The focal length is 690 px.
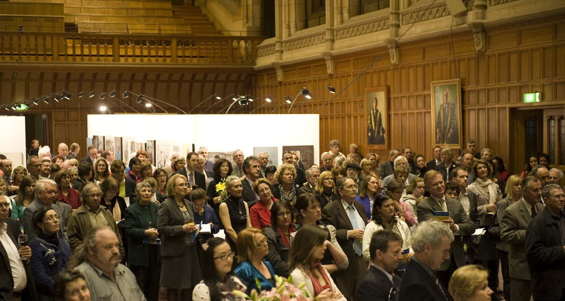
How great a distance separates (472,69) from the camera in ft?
43.8

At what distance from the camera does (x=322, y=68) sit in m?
18.5

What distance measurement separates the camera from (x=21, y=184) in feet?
22.8

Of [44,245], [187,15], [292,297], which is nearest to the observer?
[292,297]

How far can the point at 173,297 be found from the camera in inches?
269

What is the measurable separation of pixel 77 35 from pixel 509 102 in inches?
515

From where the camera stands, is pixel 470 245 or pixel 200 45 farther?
pixel 200 45

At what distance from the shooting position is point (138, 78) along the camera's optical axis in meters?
22.0

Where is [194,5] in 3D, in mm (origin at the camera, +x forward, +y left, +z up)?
(25547, 3281, 5368)

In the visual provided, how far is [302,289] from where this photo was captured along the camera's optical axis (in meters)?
3.90

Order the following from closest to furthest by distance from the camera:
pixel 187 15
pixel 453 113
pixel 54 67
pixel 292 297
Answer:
pixel 292 297, pixel 453 113, pixel 54 67, pixel 187 15

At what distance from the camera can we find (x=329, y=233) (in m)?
5.92

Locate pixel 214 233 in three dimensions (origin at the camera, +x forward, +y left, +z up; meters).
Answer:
(6.98, 0.68, -0.84)

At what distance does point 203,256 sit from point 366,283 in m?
1.03

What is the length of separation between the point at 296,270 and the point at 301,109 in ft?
50.0

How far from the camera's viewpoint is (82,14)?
74.8 ft

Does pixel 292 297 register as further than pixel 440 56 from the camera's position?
No

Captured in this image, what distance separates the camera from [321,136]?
18.8 m

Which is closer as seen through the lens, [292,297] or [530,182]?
[292,297]

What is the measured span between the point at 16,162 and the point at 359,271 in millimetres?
9866

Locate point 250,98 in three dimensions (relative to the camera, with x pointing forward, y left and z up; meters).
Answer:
(15.52, 0.73, 1.17)

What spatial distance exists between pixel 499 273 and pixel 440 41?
6.14m

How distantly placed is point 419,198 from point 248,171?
91.8 inches
